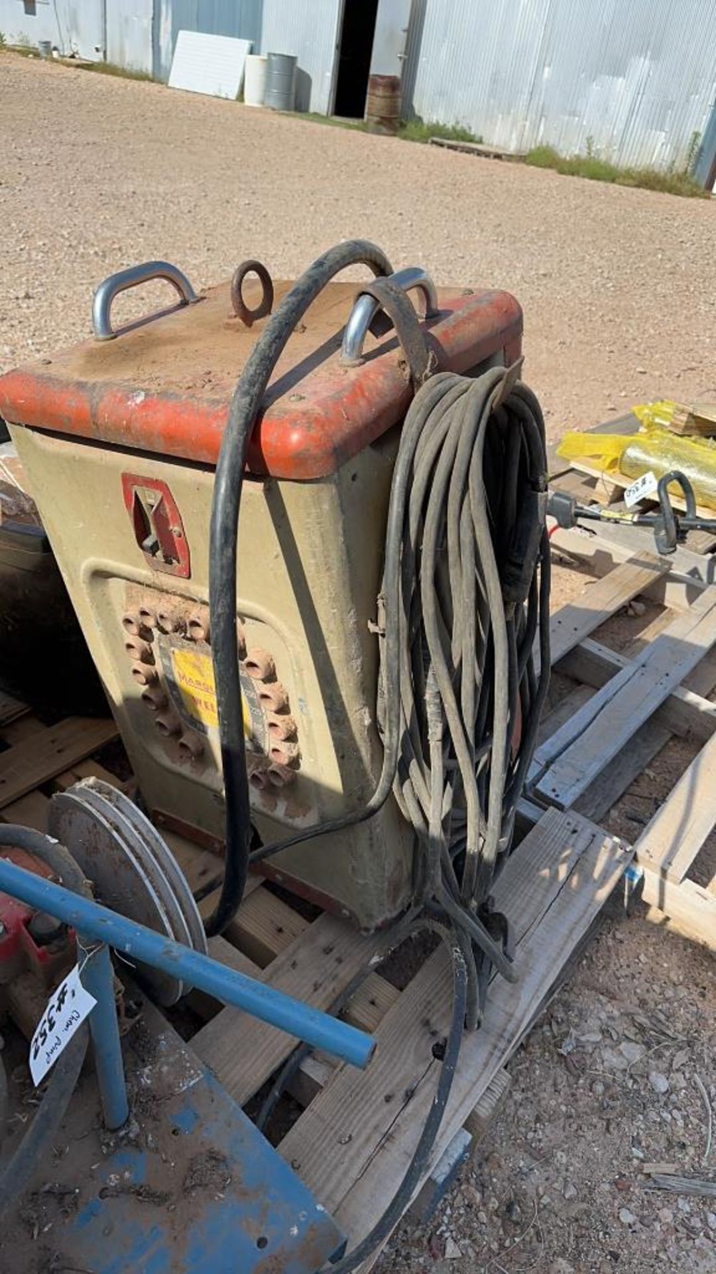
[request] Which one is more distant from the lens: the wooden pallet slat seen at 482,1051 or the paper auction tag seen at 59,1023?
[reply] wooden pallet slat
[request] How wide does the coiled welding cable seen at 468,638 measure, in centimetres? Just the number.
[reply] 16.3
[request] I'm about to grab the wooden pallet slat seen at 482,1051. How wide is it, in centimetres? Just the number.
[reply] 13.5
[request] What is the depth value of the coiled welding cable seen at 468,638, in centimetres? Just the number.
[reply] 109.4
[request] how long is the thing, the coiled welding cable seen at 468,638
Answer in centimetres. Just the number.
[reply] 66.2
